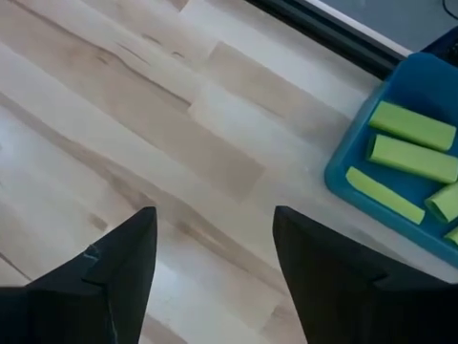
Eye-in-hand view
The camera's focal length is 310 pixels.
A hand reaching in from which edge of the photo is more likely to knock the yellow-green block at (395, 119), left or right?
right
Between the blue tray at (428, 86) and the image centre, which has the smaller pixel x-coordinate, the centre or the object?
the centre
